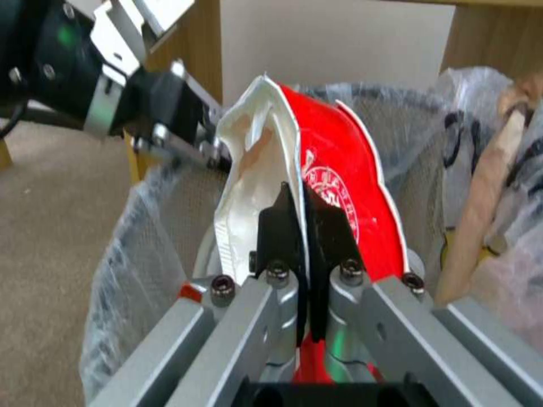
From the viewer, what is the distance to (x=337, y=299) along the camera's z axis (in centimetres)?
8.7

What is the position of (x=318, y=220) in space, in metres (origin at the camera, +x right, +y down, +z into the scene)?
(0.019, 0.006, 0.111)

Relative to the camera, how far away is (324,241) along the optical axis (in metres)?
0.101

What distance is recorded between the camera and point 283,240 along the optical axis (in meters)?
0.104

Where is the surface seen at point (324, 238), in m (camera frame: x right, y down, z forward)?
(0.019, 0.010, 0.102)

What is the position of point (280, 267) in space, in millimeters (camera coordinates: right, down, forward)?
(3, 16, 89)

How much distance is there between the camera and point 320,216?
11.3 cm

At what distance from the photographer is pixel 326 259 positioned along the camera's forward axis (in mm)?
94

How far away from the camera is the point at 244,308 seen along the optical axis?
73mm

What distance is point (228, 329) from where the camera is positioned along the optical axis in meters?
0.068

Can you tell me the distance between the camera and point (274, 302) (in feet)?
0.260

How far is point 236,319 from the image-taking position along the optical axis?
70 millimetres
